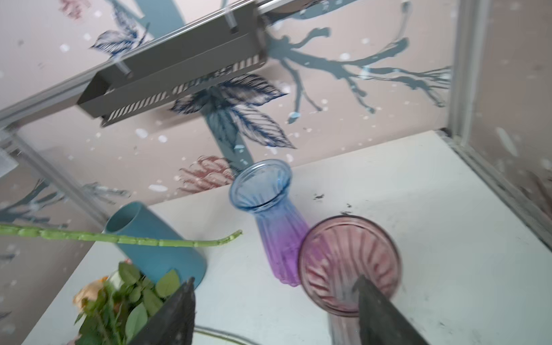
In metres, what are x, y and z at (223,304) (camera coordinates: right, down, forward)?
(-0.106, 0.249, 0.470)

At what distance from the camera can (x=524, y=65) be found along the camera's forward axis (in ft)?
1.219

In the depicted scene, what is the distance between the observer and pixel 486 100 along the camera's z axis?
0.484 m

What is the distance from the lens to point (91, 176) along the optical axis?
2.576 ft

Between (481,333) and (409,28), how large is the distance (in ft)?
1.746

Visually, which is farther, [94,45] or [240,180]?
[94,45]

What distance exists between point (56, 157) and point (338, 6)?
0.938 m

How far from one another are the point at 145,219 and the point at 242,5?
0.425 m

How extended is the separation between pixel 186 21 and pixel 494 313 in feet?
2.435

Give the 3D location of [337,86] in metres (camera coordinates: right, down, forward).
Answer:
(0.161, -0.209, 0.578)

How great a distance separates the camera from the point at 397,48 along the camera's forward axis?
513 mm

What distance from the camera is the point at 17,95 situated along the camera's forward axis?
2.013ft

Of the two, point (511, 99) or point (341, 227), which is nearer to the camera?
point (341, 227)

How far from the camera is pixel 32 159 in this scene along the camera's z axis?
0.703 metres

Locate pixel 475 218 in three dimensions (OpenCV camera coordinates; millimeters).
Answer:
(364, 78, 413)

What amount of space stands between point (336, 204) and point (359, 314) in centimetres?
46.7

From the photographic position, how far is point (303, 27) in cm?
50.0

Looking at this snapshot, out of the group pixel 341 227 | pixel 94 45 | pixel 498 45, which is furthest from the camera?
pixel 94 45

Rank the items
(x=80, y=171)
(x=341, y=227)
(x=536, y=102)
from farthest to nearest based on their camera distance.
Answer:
(x=80, y=171) > (x=536, y=102) > (x=341, y=227)

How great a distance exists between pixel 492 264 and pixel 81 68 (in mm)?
949

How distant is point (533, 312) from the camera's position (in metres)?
0.307

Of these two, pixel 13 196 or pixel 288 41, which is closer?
pixel 288 41

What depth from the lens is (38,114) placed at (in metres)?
0.649
